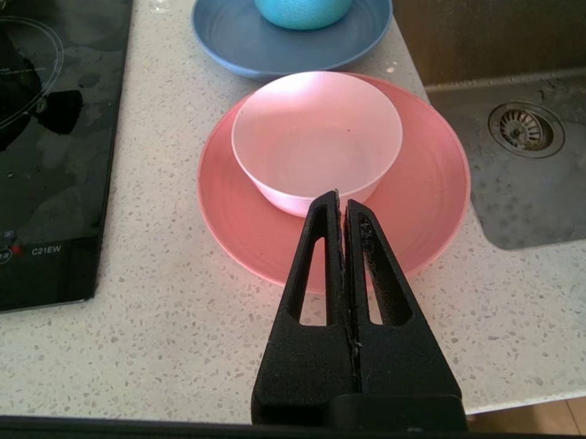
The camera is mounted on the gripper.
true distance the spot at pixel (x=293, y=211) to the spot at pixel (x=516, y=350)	16.3 centimetres
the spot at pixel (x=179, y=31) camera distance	40.4 centimetres
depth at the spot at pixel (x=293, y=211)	26.3 centimetres
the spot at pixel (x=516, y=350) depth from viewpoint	23.8 centimetres
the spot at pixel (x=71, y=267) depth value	26.8 centimetres
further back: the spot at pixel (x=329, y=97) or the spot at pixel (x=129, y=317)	the spot at pixel (x=329, y=97)
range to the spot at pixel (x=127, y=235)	28.3 centimetres
